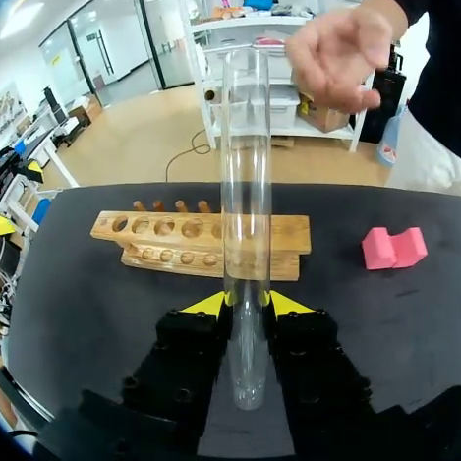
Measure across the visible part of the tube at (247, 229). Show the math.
Physical size ≈ 2.1 cm
Opposite edges: (222, 229), (269, 229)
Size in the image = 269 − 222 = 47 px
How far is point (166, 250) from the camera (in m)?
0.251
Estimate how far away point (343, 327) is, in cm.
19.8
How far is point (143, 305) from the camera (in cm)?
22.4
